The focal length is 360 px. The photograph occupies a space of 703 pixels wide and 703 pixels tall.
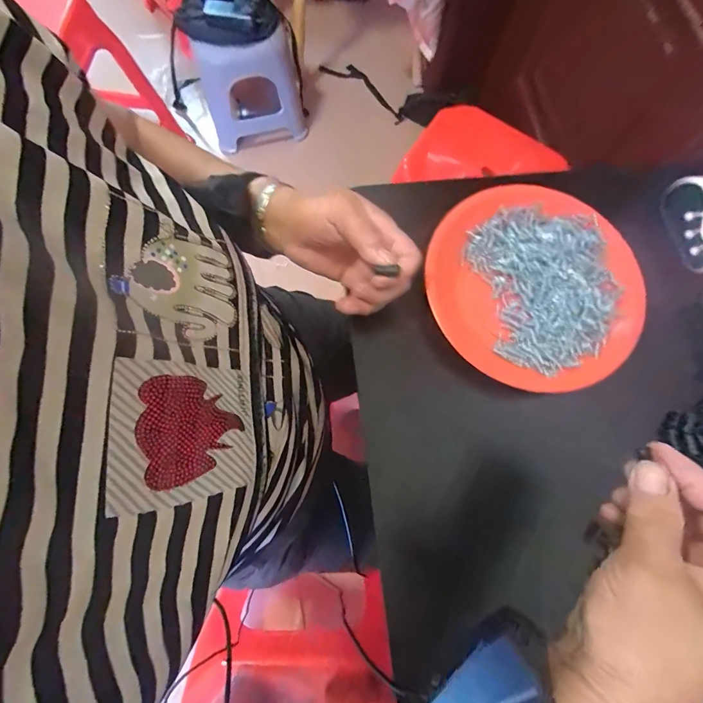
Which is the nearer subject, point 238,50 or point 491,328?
point 491,328

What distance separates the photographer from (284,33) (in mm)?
1027

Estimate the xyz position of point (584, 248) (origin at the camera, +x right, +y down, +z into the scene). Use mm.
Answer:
(220, -97, 339)

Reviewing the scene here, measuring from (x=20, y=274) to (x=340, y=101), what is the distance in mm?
1526

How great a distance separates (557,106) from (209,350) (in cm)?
142.7

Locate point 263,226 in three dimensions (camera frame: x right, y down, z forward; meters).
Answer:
(-0.074, -0.105, 0.303)

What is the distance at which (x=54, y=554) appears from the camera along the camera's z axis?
14.8cm

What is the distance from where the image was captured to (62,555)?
15.0 cm

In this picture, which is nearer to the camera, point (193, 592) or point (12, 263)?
point (12, 263)

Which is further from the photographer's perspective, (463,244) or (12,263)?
(463,244)

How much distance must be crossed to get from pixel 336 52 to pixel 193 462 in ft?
5.53

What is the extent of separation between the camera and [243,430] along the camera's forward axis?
8.96 inches

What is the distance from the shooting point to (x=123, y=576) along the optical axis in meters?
0.16

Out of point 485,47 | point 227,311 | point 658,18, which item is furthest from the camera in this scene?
point 485,47

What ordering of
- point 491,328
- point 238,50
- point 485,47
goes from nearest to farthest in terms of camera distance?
point 491,328
point 238,50
point 485,47

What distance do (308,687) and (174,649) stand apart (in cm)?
43.5

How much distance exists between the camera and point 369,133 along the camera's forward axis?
4.499 feet

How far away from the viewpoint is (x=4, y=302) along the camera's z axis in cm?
14.6

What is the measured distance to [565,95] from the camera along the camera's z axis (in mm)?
1092

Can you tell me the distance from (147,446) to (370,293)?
18.3cm

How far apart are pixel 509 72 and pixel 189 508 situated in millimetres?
1551

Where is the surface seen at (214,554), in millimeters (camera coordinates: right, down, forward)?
(-78, 115, 203)

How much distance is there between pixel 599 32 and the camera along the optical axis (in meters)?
0.89
